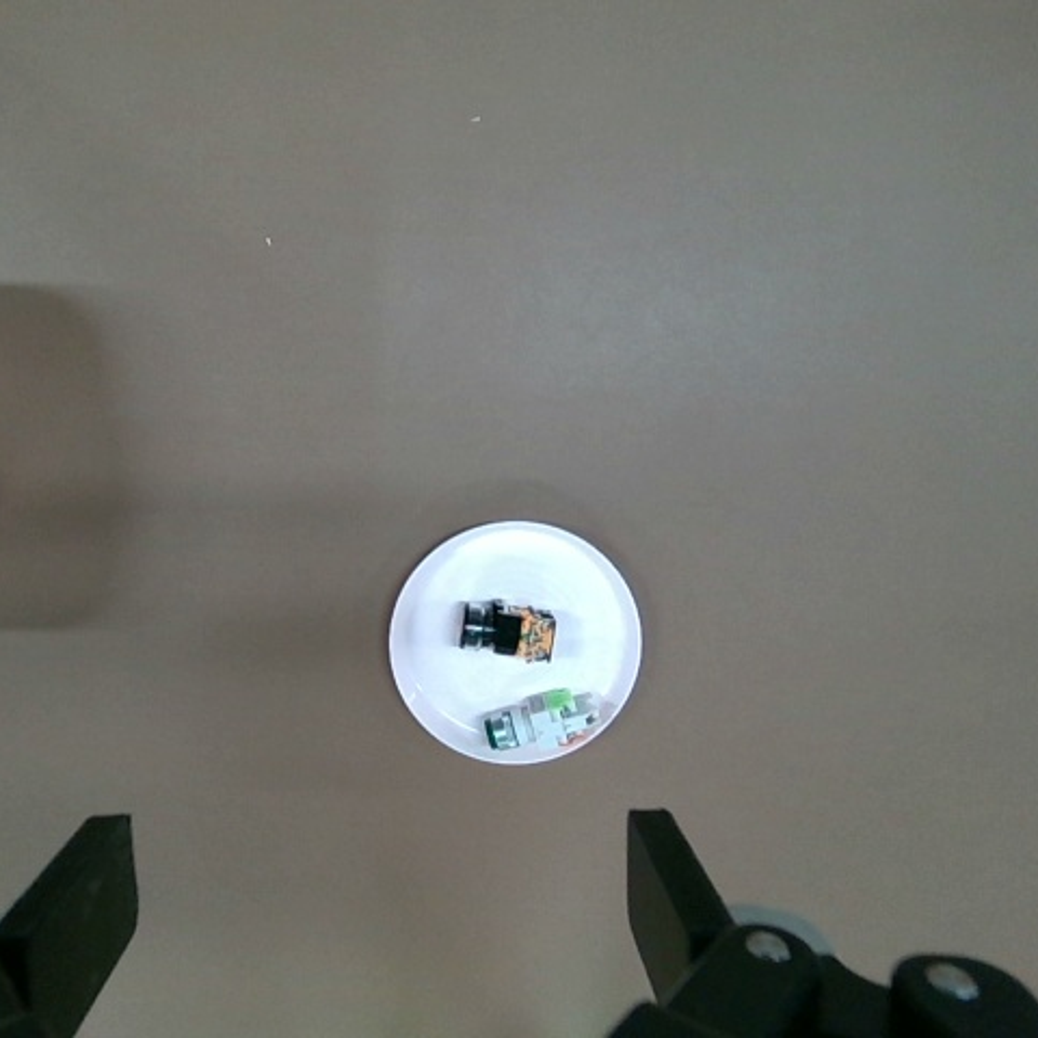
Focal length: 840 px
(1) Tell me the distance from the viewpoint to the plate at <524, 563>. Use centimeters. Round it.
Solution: 62
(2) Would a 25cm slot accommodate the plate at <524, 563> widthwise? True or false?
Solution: True
